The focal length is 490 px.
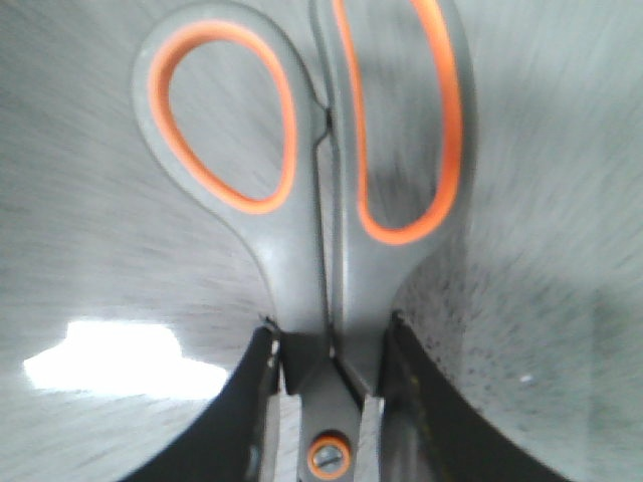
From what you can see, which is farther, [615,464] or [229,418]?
[615,464]

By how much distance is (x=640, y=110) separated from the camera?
0.222 metres

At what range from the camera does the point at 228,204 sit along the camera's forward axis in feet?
0.370

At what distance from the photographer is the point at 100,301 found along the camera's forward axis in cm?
20.9

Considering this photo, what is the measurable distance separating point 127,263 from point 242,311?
5.3cm

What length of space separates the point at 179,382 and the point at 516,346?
0.471 ft

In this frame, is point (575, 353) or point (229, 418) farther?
point (575, 353)

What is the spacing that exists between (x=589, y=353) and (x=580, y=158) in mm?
85

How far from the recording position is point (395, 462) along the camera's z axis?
0.291 feet

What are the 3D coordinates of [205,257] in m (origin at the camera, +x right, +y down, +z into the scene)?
(-0.048, 0.012, 0.211)

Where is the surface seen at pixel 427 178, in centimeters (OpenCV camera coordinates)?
(4.7, -2.2, 21.4)

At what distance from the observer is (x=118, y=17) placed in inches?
8.49

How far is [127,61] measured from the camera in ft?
0.706

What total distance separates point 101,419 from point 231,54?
163 mm

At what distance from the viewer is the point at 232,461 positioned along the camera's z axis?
6.8 cm

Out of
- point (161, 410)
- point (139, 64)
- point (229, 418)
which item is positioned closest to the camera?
point (229, 418)

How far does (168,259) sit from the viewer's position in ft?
0.692

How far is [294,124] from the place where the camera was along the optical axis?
4.42 inches

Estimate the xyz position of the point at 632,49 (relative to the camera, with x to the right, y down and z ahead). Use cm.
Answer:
(14.1, -8.1, 22.3)

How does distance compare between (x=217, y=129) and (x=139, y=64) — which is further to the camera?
(x=217, y=129)

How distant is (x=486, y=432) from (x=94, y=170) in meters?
0.192

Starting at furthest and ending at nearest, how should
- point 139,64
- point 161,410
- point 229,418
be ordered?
1. point 161,410
2. point 139,64
3. point 229,418

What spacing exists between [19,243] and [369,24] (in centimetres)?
17.6
